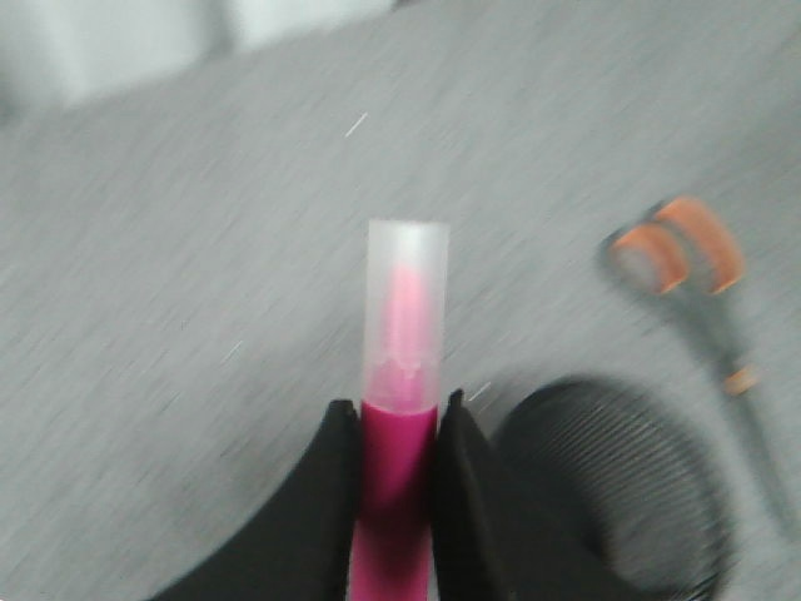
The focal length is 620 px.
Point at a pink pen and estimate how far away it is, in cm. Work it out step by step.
Position in the image: (407, 256)
Endpoints: (362, 410), (436, 414)
Span in the image = √((436 − 362)² + (414 − 410)²) = 74 px
Physical span ≈ 1.3 cm
Distance = focal length × physical span / span in the image = 620 × 1.3 / 74 = 10.9 cm
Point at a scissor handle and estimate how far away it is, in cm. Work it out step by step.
Position in the image: (685, 213)
Endpoints: (673, 200), (735, 282)
Span in the image = √((735 − 673)² + (282 − 200)²) = 103 px
Physical span ≈ 6.5 cm
Distance = focal length × physical span / span in the image = 620 × 6.5 / 103 = 39.1 cm
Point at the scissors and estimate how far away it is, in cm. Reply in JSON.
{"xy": [680, 256], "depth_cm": 38.6}
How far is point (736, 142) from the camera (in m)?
0.45
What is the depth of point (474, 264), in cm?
36.8
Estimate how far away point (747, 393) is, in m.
0.34
